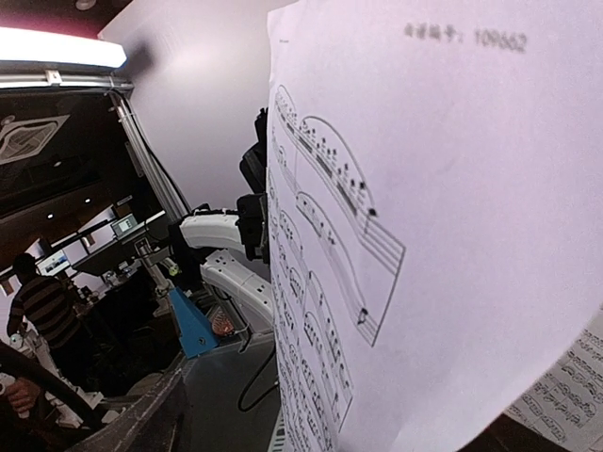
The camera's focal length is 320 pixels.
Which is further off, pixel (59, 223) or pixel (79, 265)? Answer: Pixel (59, 223).
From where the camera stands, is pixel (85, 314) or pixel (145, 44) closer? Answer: Pixel (145, 44).
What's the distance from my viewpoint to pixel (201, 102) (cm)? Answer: 65.1 centimetres.
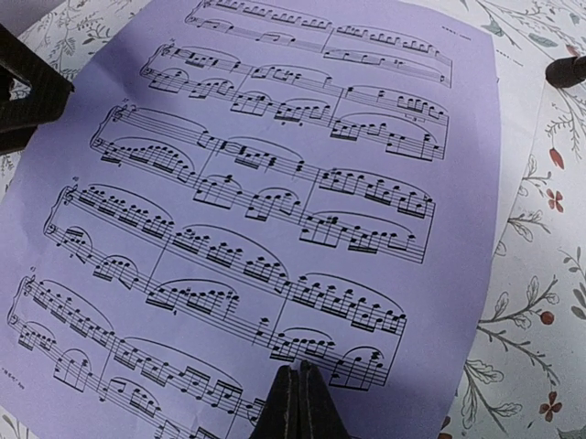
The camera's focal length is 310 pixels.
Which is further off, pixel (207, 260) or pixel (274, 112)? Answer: Pixel (274, 112).
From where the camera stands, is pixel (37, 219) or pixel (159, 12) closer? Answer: Pixel (37, 219).
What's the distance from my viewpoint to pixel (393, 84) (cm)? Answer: 13.7 centimetres.
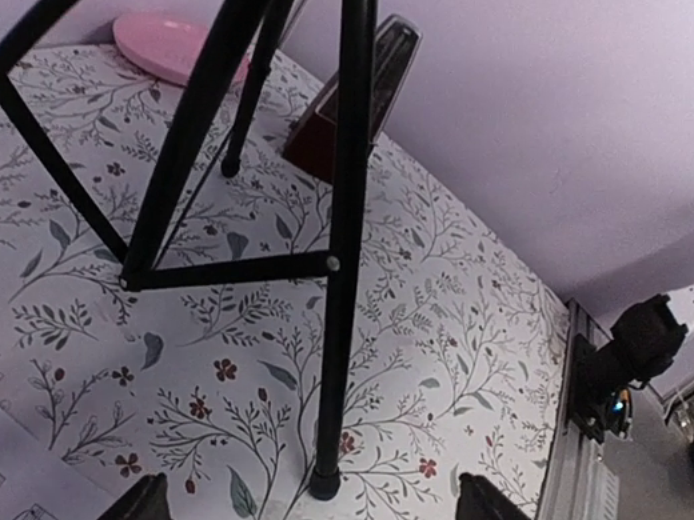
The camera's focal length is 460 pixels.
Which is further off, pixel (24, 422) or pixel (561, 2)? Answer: Pixel (561, 2).
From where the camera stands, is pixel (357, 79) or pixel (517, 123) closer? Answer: Pixel (357, 79).
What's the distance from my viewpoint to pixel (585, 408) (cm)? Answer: 48.9 centimetres.
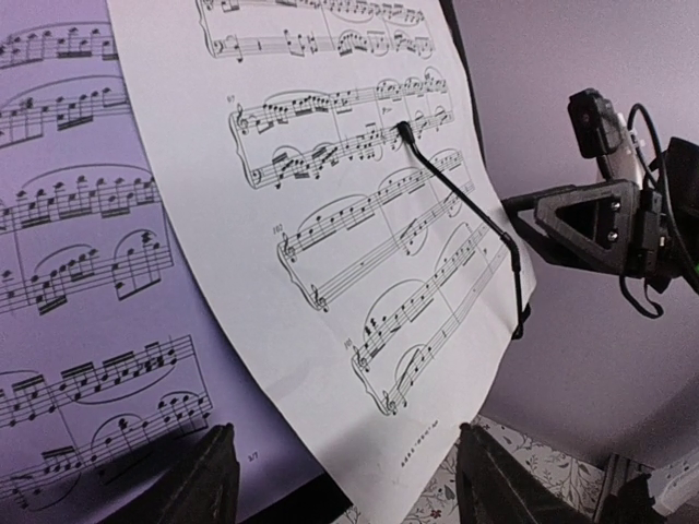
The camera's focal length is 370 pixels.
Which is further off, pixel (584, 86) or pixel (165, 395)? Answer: Pixel (584, 86).
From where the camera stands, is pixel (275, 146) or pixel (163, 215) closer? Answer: Pixel (163, 215).
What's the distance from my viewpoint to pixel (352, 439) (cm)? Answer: 12.3 centimetres.
